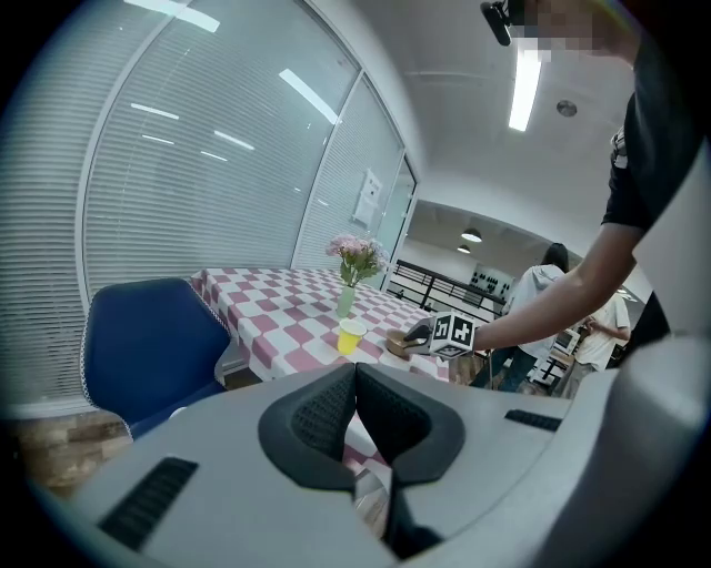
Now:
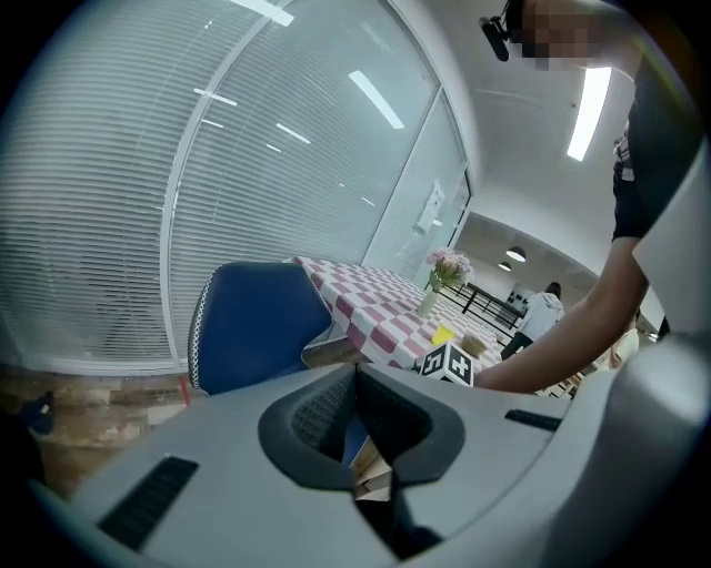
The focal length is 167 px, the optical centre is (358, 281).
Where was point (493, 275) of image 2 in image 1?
[454, 259]
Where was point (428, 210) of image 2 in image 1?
[364, 200]
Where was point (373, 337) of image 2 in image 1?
[255, 351]
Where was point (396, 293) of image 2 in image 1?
[320, 293]
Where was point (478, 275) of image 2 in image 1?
[438, 261]
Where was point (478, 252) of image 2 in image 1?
[434, 239]
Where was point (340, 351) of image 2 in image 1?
hidden
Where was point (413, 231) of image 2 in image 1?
[351, 224]
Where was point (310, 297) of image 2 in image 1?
[199, 312]
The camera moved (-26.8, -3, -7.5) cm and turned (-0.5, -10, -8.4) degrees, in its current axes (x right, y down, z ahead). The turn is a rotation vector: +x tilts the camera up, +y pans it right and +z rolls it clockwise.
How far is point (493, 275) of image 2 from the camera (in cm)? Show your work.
In image 1: (454, 259)
Lens distortion: too large to triangulate
Estimated depth ≈ 451.0 cm
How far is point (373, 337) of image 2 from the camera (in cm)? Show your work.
In image 1: (255, 351)
Lens distortion: too large to triangulate
Estimated depth ≈ 49.4 cm
